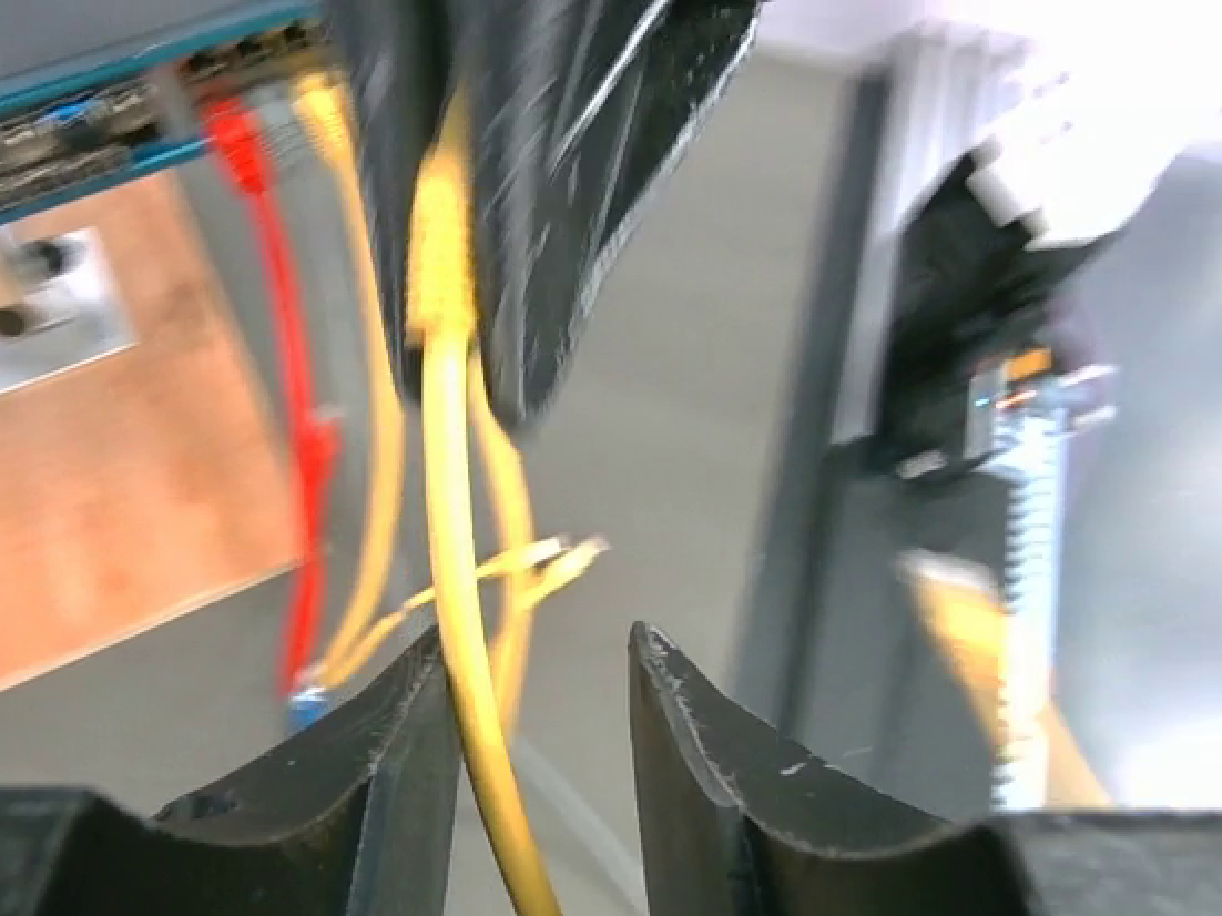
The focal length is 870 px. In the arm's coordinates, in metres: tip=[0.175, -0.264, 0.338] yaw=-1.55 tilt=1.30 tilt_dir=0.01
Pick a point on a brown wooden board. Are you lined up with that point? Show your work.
Brown wooden board: at (56, 515)
Where the gripper would land if lowered straight down: (530, 835)
Error right in the picture ≈ -0.268 m
Error up in the picture ≈ 0.165 m
Picture right, in the arm's axes = (cos(yaw), sin(yaw)) = (cos(-1.55), sin(-1.55)) = (0.021, -1.000)
Picture up, in the arm's axes = (-sin(yaw), cos(yaw)) = (1.000, 0.021)
Move = error right * picture right + error up * picture up = -0.268 * (0.021, -1.000) + 0.165 * (1.000, 0.021) = (0.159, 0.271) m
Target = tip + move = (0.175, -0.264) + (0.159, 0.271) = (0.334, 0.007) m
Distance to move = sqrt(0.159^2 + 0.271^2) = 0.314 m
Lined up (within 0.02 m)? 0.314 >= 0.02, so no
